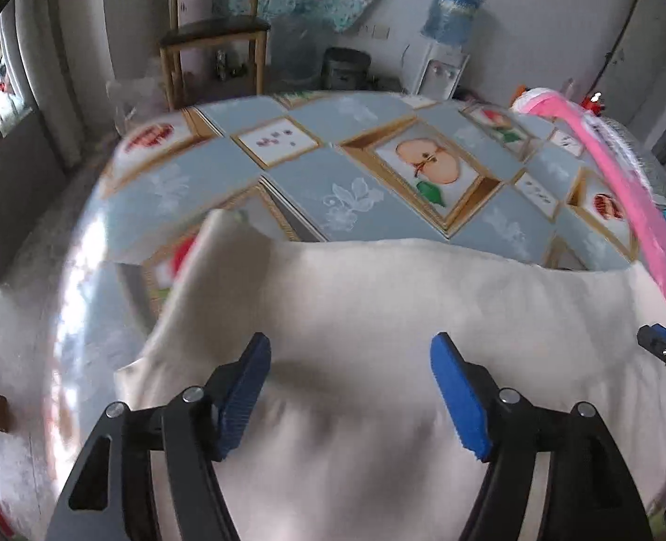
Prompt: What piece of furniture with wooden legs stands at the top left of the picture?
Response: Chair

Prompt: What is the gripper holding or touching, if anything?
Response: A cream-white cloth

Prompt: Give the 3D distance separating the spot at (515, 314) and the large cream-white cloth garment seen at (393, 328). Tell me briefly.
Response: I'd say 7.2 cm.

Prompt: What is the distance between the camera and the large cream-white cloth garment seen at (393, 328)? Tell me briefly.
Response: 13.6 cm.

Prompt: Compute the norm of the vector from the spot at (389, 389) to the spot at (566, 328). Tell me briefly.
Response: I get 11.8 cm.

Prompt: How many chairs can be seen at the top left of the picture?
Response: There is one chair.

